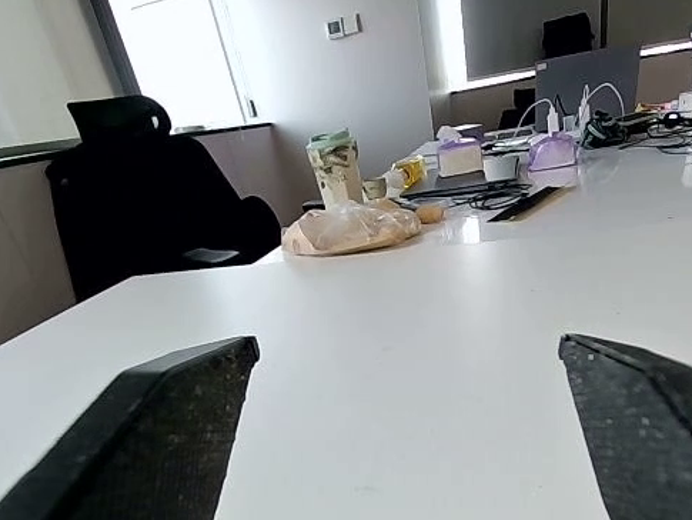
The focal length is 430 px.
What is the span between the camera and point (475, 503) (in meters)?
0.187

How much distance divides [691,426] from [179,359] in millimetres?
79

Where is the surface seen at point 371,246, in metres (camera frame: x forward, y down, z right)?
(0.608, -0.018, 0.037)

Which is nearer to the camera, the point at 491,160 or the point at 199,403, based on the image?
the point at 199,403

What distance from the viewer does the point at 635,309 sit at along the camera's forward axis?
317mm

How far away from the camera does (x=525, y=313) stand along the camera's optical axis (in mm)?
349

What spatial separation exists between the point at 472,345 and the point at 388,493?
150 millimetres

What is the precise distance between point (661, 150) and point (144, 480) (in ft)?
3.475

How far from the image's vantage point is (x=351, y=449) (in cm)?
24.1

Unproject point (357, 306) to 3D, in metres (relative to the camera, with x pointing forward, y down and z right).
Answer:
(0.440, 0.048, 0.012)

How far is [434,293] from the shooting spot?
1.403ft

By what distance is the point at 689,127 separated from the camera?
100.7cm

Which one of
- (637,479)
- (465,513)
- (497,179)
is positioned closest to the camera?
(637,479)

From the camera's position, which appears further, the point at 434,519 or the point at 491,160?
the point at 491,160

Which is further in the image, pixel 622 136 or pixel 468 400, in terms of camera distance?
pixel 622 136

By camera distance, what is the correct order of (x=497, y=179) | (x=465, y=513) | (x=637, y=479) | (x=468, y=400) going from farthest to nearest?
(x=497, y=179) → (x=468, y=400) → (x=465, y=513) → (x=637, y=479)

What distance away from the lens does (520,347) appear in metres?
0.303

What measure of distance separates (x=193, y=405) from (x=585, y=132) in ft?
3.849

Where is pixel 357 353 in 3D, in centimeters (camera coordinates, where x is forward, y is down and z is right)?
(34.8, 7.7, 0.9)

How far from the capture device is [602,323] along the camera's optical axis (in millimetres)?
310

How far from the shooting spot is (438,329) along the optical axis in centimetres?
35.6

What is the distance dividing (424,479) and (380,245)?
16.74 inches
